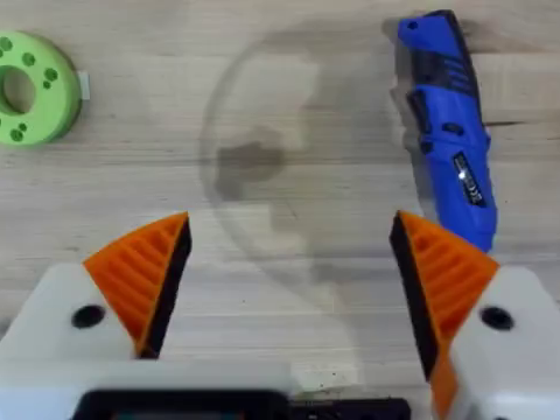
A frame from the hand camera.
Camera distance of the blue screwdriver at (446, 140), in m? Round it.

0.33 m

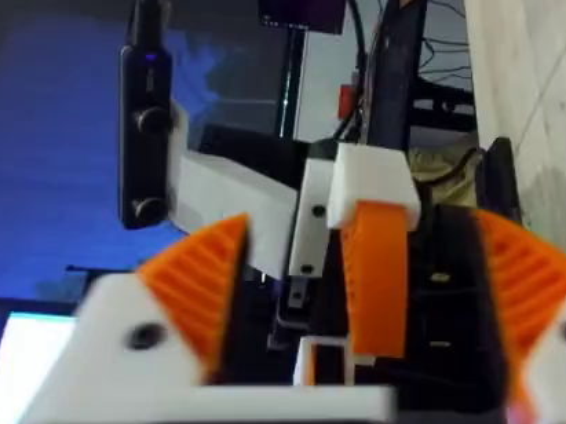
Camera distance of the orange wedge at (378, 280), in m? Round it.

0.19 m

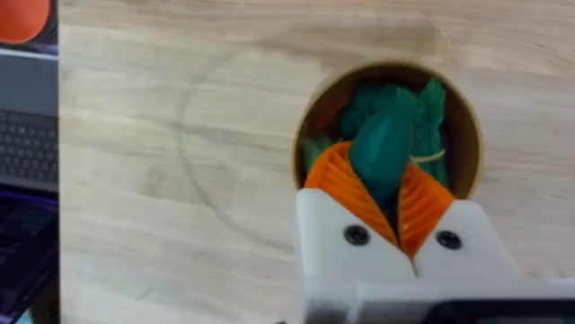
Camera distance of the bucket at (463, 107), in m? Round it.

0.25 m

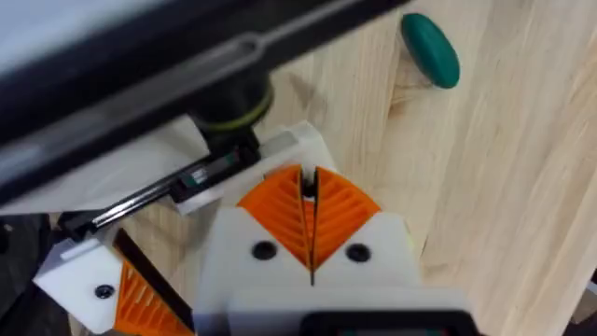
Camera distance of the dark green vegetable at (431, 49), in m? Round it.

0.34 m

